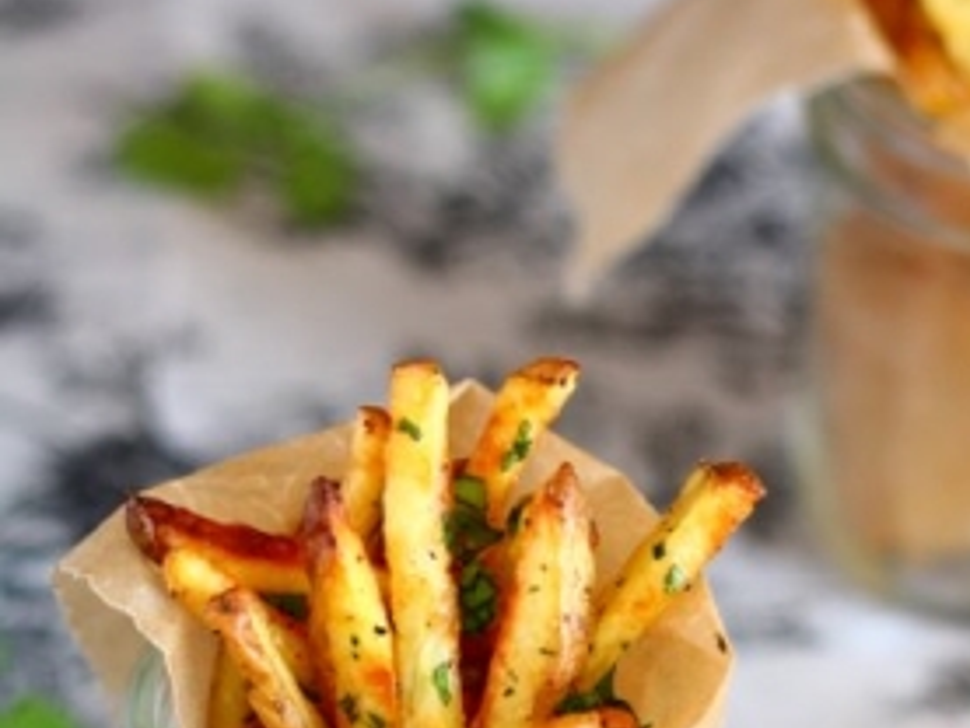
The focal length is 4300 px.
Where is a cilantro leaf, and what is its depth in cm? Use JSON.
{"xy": [243, 148], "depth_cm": 85.6}
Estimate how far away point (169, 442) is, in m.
0.78
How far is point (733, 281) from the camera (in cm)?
84.4
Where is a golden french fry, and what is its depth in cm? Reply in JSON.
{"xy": [425, 600], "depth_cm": 56.9}
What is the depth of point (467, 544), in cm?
59.5
